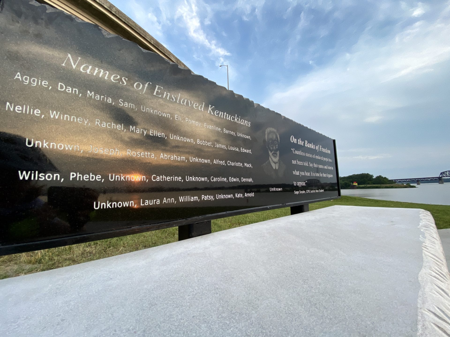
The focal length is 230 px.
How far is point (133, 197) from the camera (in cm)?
75.2
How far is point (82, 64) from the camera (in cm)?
70.7
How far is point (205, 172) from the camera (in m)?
0.928
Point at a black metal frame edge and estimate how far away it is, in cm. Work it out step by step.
Location: (336, 167)
Endpoints: (334, 139), (339, 196)
Apparent span = √((339 - 334)² + (196 - 139)²) = 57 px
Physical span ≈ 48.0 cm
Depth = focal length · physical span / apparent span = 230 · 48.0 / 57 = 193.7 cm
